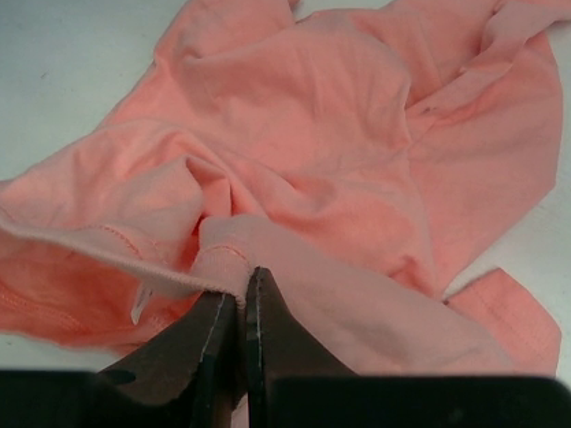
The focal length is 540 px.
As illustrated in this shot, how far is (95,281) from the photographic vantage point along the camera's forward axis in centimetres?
18.3

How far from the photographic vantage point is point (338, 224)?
0.276m

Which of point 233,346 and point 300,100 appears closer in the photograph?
point 233,346

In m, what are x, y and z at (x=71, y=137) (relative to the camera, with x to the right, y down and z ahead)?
(-0.152, -0.055, 0.377)

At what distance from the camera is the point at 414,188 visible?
290 mm

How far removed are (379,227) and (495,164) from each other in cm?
9.8

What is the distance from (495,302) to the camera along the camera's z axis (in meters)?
0.320

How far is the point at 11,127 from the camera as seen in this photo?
0.381 meters

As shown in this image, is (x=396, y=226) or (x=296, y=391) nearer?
(x=296, y=391)

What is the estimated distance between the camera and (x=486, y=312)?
31.8 centimetres

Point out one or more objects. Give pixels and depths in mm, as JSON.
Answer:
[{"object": "salmon t-shirt", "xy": [310, 116], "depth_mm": 325}]

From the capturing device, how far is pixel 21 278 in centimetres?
18.7

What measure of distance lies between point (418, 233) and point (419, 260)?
0.047 ft

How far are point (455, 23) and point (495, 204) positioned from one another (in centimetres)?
13.6

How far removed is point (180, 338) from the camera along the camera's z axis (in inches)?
3.72

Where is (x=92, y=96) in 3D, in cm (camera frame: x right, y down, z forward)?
(-14.0, -8.5, 38.4)

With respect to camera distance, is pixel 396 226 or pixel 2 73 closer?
pixel 396 226

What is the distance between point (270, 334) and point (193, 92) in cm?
27.2
